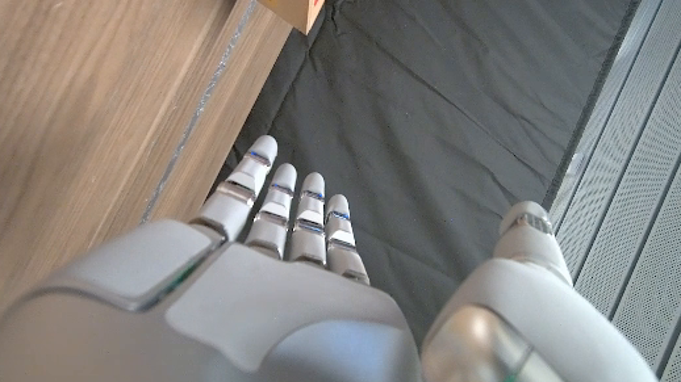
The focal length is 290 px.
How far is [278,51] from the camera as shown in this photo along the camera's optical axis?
23.68 inches

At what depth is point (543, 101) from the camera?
84.3 cm

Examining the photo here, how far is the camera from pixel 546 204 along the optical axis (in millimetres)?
858

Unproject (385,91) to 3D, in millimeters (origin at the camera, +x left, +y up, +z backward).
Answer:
(-114, 230, -726)

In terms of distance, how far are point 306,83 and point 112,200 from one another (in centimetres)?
48.9

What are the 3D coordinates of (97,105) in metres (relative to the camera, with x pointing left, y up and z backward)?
(0.169, 0.055, -0.207)

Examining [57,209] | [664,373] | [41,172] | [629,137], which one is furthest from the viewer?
[629,137]

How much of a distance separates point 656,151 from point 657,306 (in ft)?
2.223

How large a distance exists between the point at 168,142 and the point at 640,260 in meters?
1.741

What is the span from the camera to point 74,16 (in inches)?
6.37

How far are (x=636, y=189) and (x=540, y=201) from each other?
3.072ft

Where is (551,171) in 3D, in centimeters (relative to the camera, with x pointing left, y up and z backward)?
(-63.0, 5.4, -85.9)

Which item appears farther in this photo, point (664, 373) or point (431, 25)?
point (664, 373)

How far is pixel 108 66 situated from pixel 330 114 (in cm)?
52.3

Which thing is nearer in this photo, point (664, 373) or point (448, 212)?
point (448, 212)

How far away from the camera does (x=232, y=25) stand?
34.6 centimetres

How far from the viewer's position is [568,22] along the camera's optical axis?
849mm

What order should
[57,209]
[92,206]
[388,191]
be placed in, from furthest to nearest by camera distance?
[388,191]
[92,206]
[57,209]

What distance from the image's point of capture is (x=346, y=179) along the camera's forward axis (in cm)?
71.6

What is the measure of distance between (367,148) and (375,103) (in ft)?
0.350

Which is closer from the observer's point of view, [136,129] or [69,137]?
[69,137]

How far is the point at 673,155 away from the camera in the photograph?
1.275 meters

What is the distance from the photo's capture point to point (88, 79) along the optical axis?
190 millimetres
